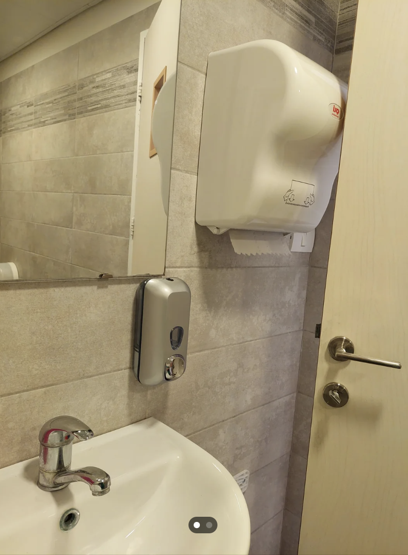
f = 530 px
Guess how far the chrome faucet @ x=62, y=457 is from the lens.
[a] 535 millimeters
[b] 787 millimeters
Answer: [b] 787 millimeters
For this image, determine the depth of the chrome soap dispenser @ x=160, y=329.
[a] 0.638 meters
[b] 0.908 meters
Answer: [b] 0.908 meters
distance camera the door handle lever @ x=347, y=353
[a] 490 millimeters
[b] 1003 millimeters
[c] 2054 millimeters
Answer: [b] 1003 millimeters
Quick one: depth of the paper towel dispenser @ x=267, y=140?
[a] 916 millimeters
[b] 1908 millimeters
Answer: [a] 916 millimeters
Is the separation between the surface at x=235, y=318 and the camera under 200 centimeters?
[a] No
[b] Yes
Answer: [b] Yes
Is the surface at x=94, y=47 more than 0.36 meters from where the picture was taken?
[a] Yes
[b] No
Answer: [a] Yes
